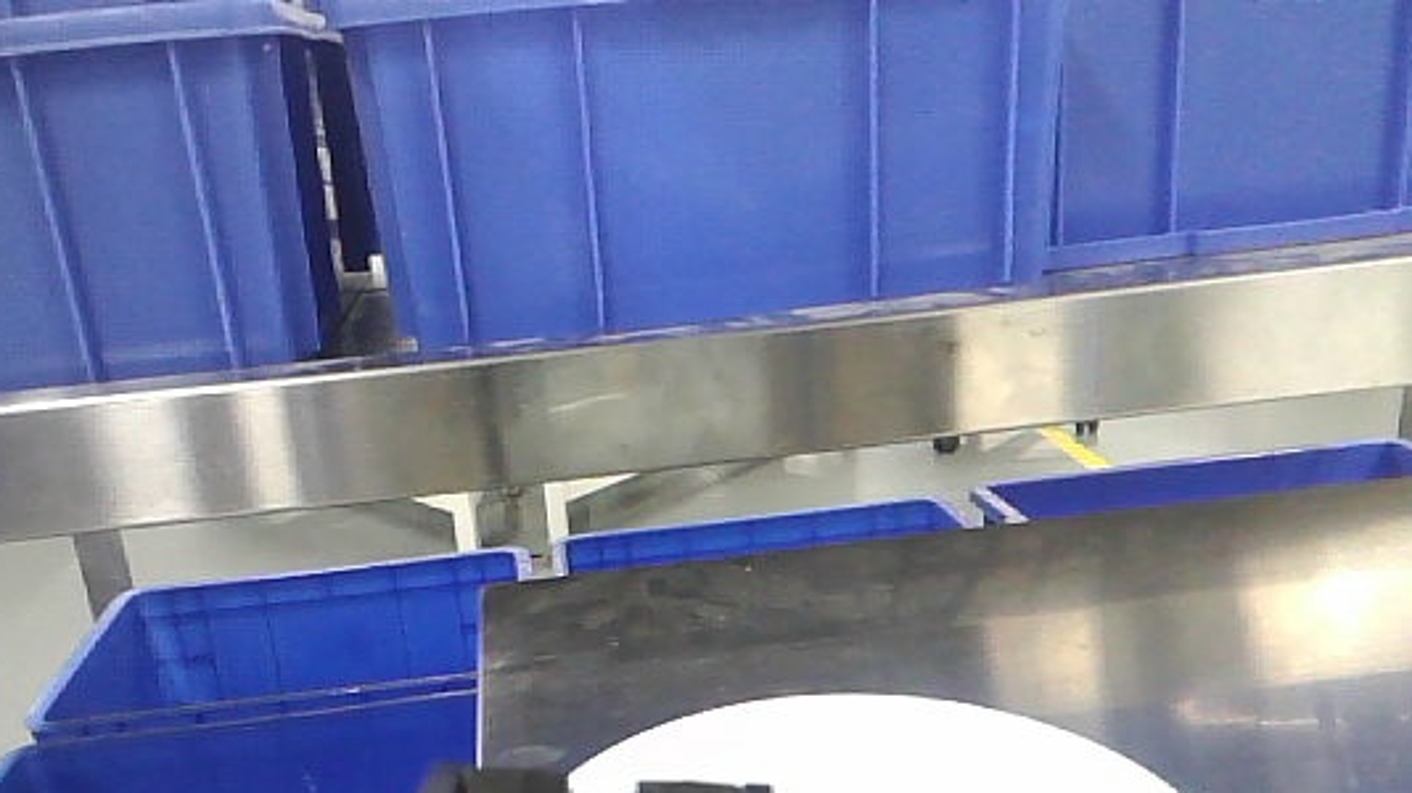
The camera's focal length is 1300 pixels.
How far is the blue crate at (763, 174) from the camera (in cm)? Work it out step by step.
Actual size: about 32.5 cm
Opposite edges: (371, 174), (1048, 174)
Size in pixels = 1048 - 371 = 677 px
Depth = focal length * actual size / size in pixels = 1300 * 32.5 / 677 = 62.4 cm
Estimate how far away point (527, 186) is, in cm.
62.1
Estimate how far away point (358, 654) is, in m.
1.357
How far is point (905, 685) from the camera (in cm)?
47.9
